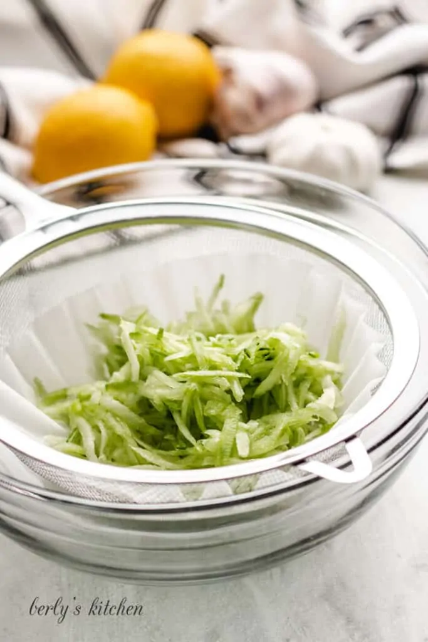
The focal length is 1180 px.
<question>Distance, the garlic bulb seen at [328, 149] to the grated cucumber pile seen at [197, 390]?</question>
<answer>26.8 cm</answer>
<question>which one closer to camera, the sieve side handle seen at [339, 474] or the yellow lemon seen at [93, 132]?</question>
<answer>The sieve side handle</answer>
<question>ok so the grated cucumber pile and the garlic bulb seen at [328, 149], which one is further away from the camera in this shot</question>
<answer>The garlic bulb</answer>
